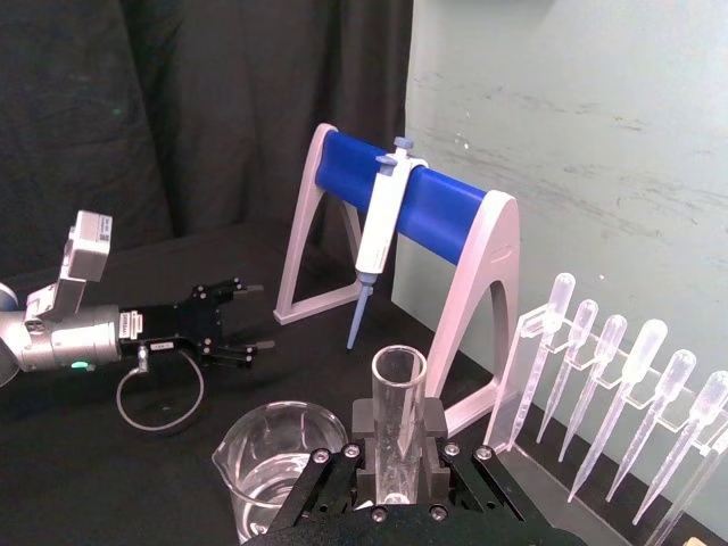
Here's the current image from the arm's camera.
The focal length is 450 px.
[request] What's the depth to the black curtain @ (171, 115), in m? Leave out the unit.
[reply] 0.776
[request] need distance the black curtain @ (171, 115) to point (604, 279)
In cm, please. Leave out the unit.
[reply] 78.8
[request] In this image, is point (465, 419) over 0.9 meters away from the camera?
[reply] Nope
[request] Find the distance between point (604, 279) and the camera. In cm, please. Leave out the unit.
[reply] 73.5
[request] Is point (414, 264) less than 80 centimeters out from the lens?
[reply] Nope
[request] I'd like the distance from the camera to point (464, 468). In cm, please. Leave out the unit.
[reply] 12.8
